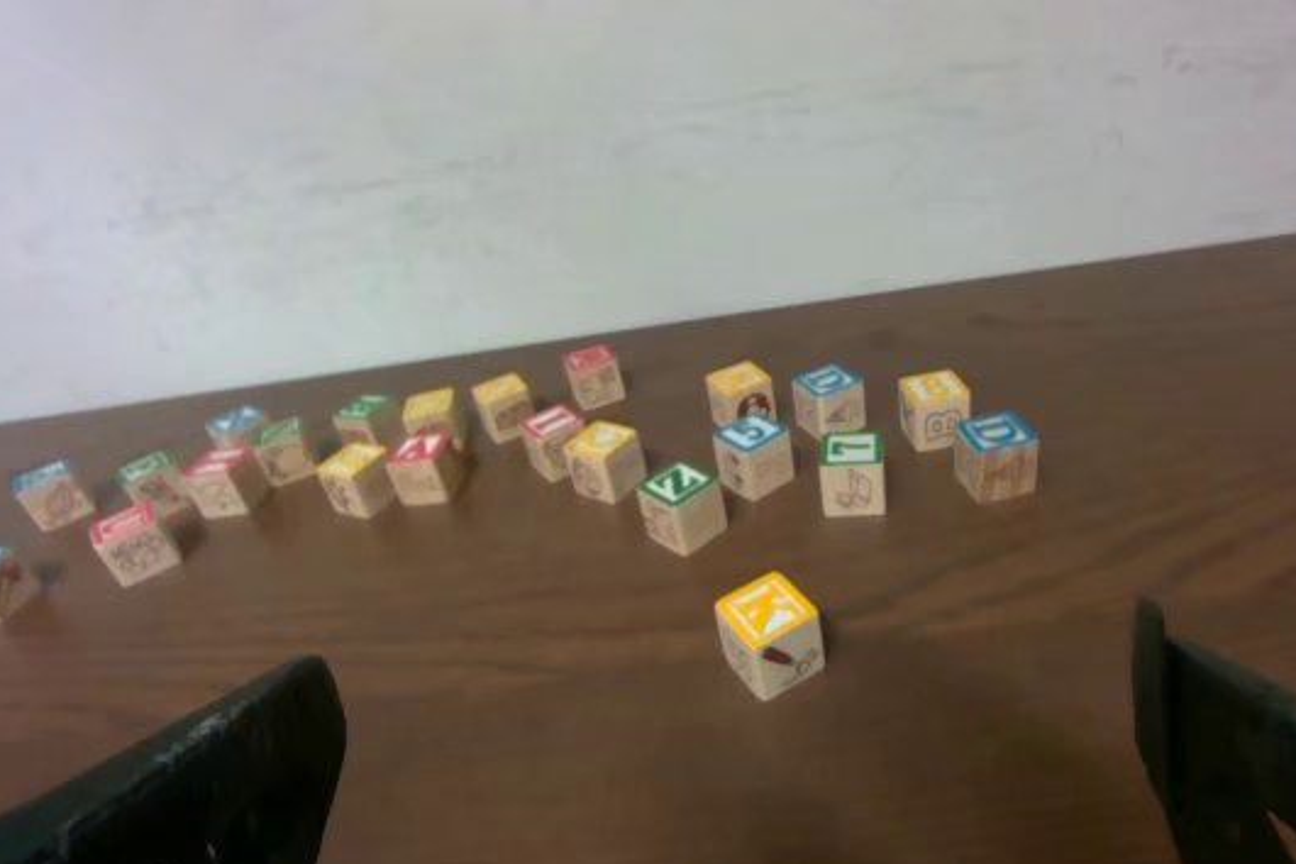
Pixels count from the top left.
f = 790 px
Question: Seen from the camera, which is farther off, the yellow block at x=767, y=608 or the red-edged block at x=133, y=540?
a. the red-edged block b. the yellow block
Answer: a

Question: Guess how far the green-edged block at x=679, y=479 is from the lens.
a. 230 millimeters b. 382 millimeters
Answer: b

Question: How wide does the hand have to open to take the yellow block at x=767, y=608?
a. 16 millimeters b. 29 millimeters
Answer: b

